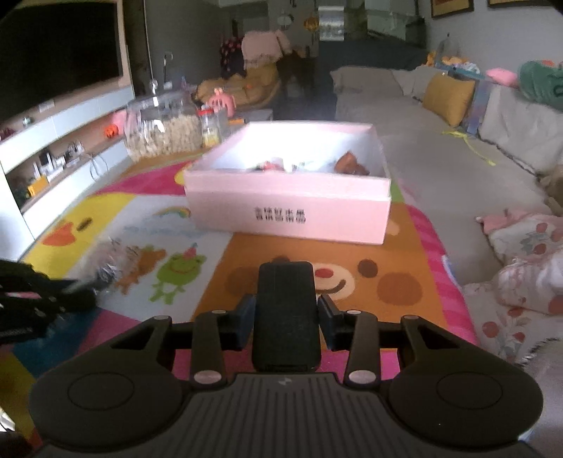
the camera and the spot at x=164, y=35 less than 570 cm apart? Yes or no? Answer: Yes.
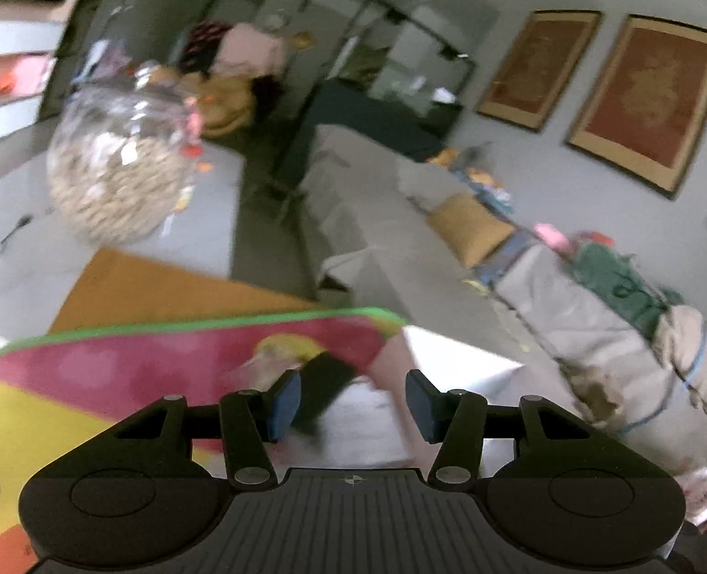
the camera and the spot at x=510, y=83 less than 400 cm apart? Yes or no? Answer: Yes.
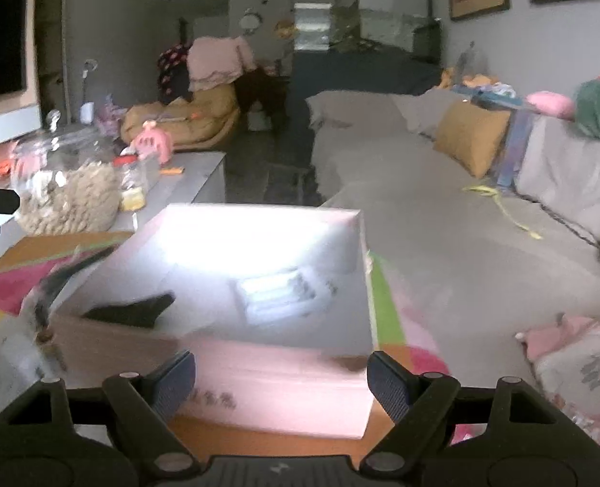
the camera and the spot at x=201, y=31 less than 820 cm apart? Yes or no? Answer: Yes.
